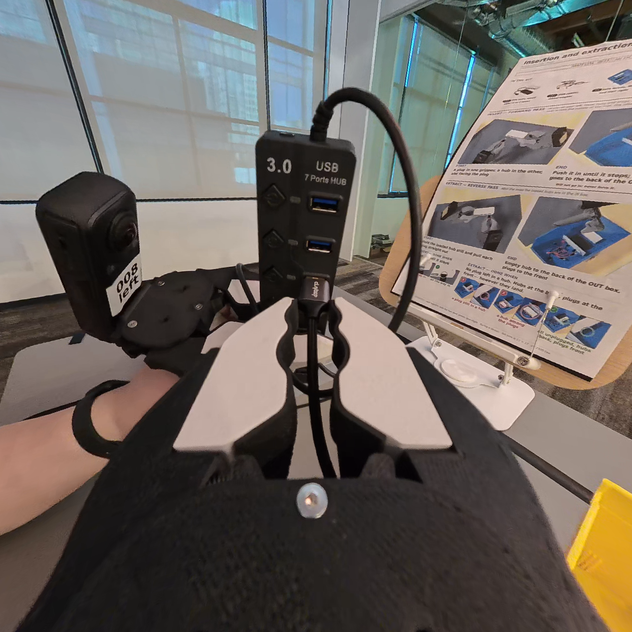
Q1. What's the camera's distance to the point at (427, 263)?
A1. Roughly 18 in.

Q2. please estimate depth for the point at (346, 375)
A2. That's 3 in.

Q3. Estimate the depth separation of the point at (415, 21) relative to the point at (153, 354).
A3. Just about 124 in.

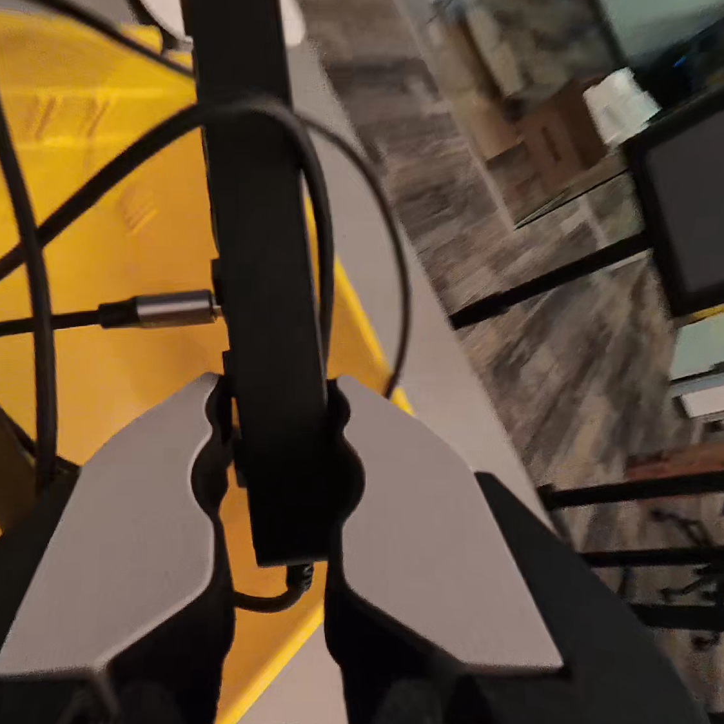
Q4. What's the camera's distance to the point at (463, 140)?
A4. Roughly 103 in.

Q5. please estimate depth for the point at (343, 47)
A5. That's 81 in.

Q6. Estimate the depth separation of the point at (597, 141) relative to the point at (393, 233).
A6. Just about 102 in.

